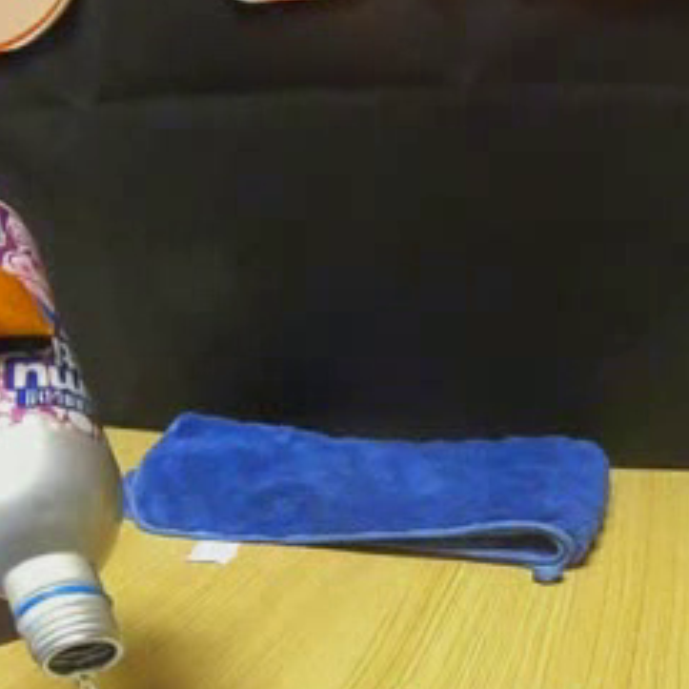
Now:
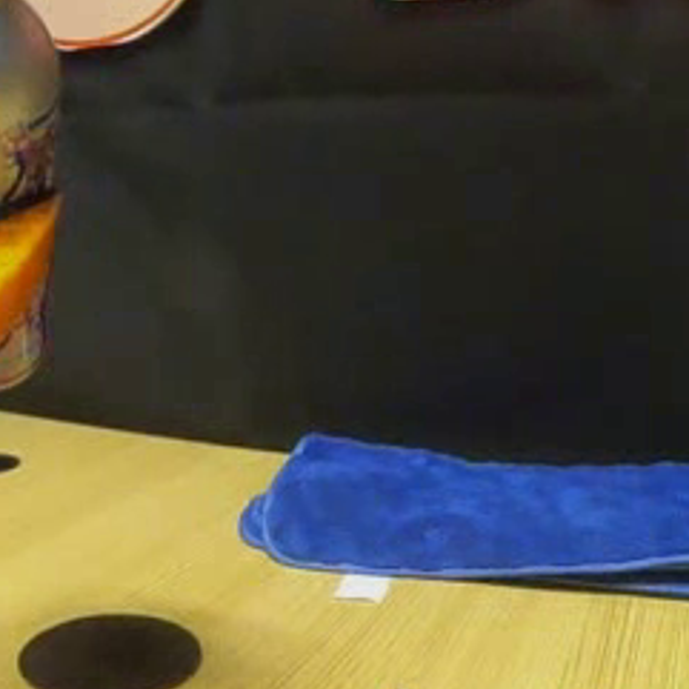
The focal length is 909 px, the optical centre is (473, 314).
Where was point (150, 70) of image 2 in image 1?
[37, 74]
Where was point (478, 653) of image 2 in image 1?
[306, 612]
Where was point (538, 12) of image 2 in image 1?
[379, 10]
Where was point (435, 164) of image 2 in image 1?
[287, 157]
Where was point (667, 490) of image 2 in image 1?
[510, 462]
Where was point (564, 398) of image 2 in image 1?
[414, 377]
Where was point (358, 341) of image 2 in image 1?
[225, 326]
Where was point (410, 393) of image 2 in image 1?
[274, 374]
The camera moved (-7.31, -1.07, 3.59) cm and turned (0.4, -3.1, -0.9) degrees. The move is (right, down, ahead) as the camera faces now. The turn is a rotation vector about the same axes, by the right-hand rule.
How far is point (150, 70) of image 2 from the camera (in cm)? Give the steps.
Same point in image 1: (37, 74)
Lens distortion: too large to triangulate
Depth: about 66.3 cm
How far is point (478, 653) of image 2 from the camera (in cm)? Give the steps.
Same point in image 1: (306, 612)
Lens distortion: too large to triangulate
Depth: about 43.3 cm
